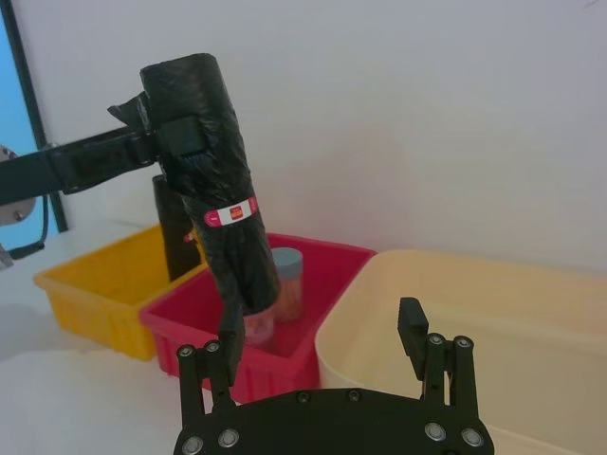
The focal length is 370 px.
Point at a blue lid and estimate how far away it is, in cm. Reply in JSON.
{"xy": [287, 258], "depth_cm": 44.6}
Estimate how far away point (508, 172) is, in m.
0.439
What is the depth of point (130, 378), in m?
0.373
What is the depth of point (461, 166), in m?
0.462
